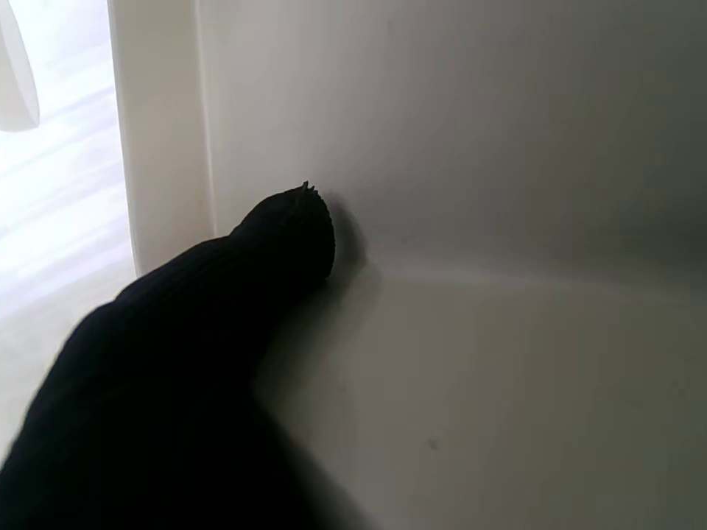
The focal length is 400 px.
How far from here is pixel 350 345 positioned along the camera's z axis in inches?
3.65

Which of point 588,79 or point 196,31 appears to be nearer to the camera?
point 588,79

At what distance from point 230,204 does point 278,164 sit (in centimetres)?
3.3

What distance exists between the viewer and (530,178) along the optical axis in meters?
0.09

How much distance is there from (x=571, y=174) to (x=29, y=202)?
399 mm

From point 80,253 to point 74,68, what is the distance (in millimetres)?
159

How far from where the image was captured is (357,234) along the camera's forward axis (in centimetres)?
11.1

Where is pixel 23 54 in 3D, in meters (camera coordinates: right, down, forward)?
(-0.288, -0.185, 0.317)

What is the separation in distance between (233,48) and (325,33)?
0.05m

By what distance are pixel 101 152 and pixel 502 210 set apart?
0.34m

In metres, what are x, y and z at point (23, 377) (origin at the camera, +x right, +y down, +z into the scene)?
(-0.308, 0.106, 0.338)

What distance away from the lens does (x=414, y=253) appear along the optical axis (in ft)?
0.33

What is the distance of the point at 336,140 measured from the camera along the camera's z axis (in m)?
0.11

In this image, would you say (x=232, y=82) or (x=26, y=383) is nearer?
(x=232, y=82)

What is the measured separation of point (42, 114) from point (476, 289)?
393 mm

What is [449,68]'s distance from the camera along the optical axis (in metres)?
0.09

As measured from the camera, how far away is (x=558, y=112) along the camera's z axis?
0.08 m

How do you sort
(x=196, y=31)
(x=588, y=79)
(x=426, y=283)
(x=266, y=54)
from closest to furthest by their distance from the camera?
(x=588, y=79) < (x=426, y=283) < (x=266, y=54) < (x=196, y=31)

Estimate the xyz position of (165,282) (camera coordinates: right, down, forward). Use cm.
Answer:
(-3.4, 0.3, 6.8)

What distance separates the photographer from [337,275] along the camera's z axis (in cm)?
10.9

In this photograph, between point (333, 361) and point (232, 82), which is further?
point (232, 82)

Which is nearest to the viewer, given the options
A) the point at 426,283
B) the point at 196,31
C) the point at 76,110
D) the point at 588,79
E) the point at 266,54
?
the point at 588,79

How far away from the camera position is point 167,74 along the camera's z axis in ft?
0.50
